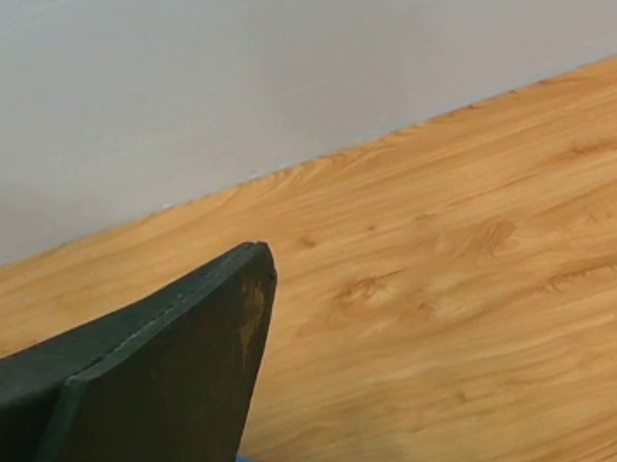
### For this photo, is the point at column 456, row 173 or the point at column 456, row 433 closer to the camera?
the point at column 456, row 433

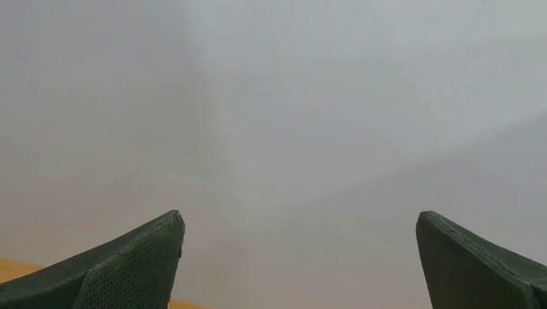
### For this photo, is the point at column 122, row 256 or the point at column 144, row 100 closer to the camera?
the point at column 122, row 256

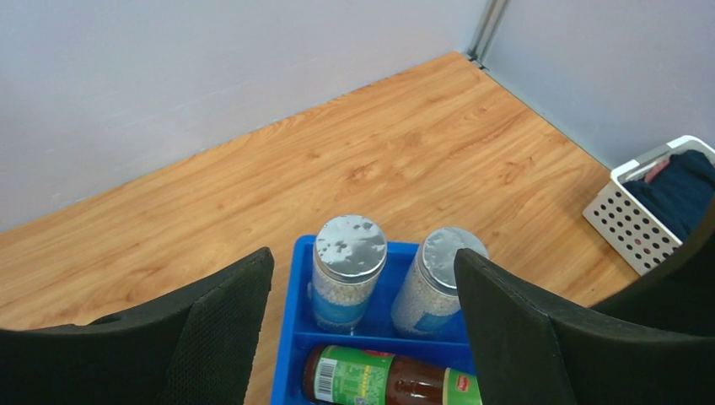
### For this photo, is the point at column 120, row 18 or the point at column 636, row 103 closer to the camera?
the point at column 120, row 18

